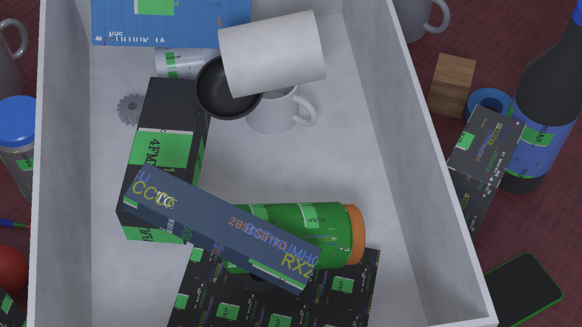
### What is the depth value of the mug at pixel (271,54)?
A) 20 cm B) 10 cm C) 40 cm D) 82 cm
D

### how about the box at pixel (165,146), is it farther than 50 cm from the camera
A) Yes B) No
A

### From where this photo was taken, how far away is the spot at (387,78)?
A) 58 cm B) 135 cm C) 88 cm D) 38 cm
C

### What distance separates the spot at (184,65) from the camera?
A) 52 cm B) 101 cm
B

### What's the camera depth reading for the spot at (136,162)?
A) 89 cm B) 51 cm C) 153 cm
A

### Depth check: is the spot at (136,263) in front of the spot at (32,314) from the camera's point of view?
A) No B) Yes
A

### distance the box at pixel (165,146) and the spot at (184,65)
A) 16 cm B) 7 cm
A

### I want to know how far the spot at (457,81) is from the camera.
A) 47 cm B) 97 cm
B

